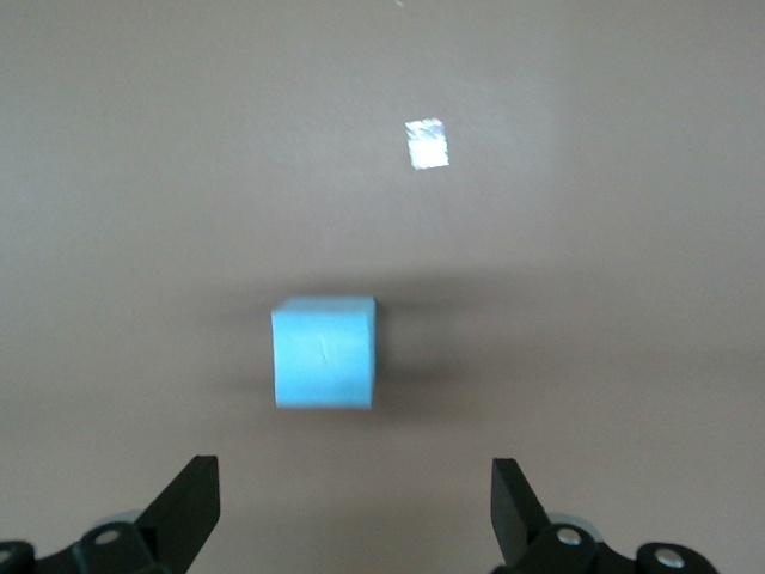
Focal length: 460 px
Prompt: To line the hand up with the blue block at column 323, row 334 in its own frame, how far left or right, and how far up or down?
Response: 27 millimeters to the left, 27 millimeters up.

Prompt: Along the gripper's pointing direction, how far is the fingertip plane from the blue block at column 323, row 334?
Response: 116 millimeters.

